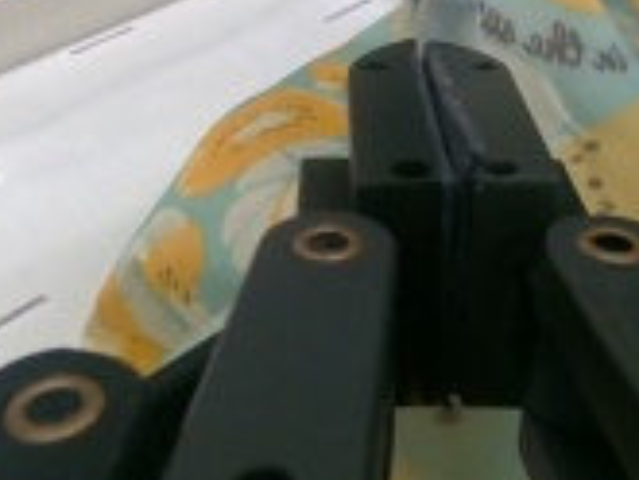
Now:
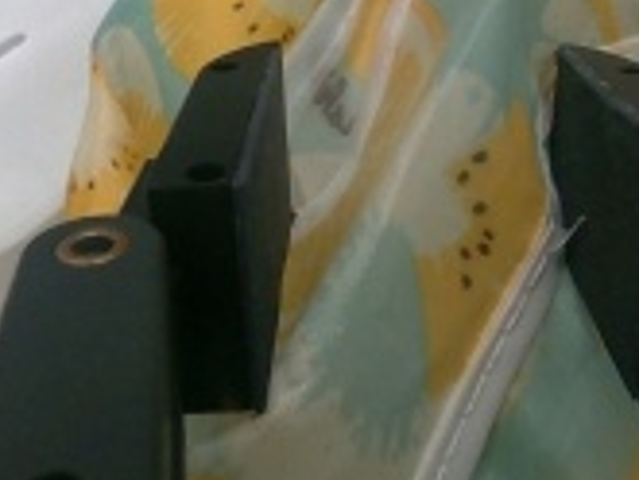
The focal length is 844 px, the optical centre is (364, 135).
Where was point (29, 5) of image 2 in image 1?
[50, 272]
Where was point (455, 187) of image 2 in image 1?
hidden
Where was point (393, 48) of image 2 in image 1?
hidden
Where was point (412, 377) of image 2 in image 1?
out of view
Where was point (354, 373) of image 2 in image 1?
out of view
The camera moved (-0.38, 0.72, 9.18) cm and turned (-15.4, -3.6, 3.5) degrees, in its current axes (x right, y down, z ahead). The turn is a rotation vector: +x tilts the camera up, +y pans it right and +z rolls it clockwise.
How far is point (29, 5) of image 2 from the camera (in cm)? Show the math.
Match in image 1: (50, 272)
Lens distortion: small
With the camera's turn undone = (50, 272) rotated by (15.4, 3.6, -3.5) degrees = (114, 60)
Disparity in x = 114 − 29 = 85 px
Pixels from centre = 114 − 364 = -250 px
Depth = (focal length × move right − pixels from centre × move ahead) ÷ disparity = (844 × (-0.38) − (-250) × 9.18) ÷ 85 = (-320.72 − (-2295)) ÷ 85 = 1974.28 ÷ 85 = 23.2 cm
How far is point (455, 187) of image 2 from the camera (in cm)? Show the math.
Match in image 1: hidden, so can't triangulate
Estimated depth ≈ 9.8 cm
